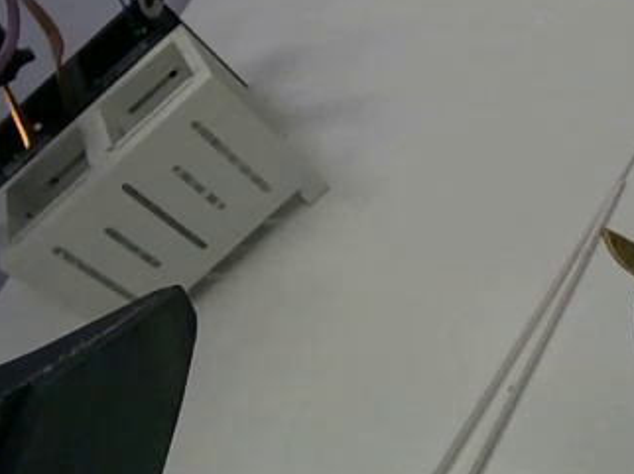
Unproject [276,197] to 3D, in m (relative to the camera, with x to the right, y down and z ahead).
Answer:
(-0.028, -0.029, 0.580)

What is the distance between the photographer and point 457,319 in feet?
1.46

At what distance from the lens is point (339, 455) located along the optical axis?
1.468ft

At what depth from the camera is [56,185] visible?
0.57 m

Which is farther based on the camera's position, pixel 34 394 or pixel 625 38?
pixel 625 38

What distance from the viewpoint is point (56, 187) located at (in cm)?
57.0

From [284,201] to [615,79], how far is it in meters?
0.25

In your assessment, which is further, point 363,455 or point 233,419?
point 233,419

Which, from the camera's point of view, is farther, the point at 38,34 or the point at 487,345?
the point at 38,34

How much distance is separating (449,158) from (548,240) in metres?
0.12

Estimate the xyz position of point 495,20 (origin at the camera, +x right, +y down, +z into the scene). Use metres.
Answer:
(0.137, -0.168, 0.583)

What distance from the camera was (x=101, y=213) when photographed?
54.0cm

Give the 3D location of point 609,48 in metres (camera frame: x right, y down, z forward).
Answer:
(0.193, -0.126, 0.489)

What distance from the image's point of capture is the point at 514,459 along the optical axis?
0.38m

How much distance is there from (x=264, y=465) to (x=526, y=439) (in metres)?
0.17

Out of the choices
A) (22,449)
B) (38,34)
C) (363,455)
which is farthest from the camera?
(38,34)

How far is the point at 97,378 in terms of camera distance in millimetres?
116

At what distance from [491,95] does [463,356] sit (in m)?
0.20

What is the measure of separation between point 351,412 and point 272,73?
0.39 meters

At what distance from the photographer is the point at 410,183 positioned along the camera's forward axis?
0.54 meters

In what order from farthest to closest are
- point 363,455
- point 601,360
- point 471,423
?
point 363,455, point 471,423, point 601,360

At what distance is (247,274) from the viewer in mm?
594

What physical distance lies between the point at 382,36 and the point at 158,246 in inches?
10.39
